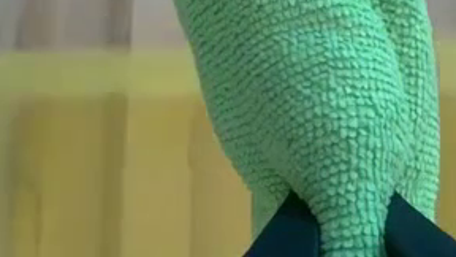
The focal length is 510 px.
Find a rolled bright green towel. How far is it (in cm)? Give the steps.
Location: (312, 45)
Endpoints: (222, 147), (437, 92)
Size in the image = √((437 - 222)² + (147 - 92)²) = 222 px
True size ≈ 4.7 cm
Distance = focal length · true size / size in the image = 510 · 4.7 / 222 = 10.8 cm
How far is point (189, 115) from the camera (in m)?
0.25
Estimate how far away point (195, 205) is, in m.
0.24
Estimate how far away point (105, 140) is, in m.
0.25
